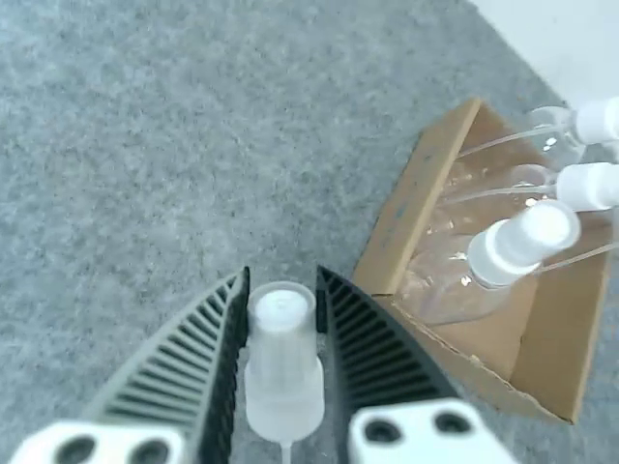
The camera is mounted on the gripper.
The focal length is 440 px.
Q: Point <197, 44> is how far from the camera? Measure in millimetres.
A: 290 millimeters
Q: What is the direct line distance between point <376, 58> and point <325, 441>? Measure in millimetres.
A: 291 millimeters
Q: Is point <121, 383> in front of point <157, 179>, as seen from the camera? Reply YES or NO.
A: YES
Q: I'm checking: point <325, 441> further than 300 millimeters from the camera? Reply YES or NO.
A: NO
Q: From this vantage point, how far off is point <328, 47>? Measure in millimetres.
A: 341 millimeters
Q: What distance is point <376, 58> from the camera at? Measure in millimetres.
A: 362 millimeters
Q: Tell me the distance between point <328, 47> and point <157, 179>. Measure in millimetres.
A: 179 millimeters
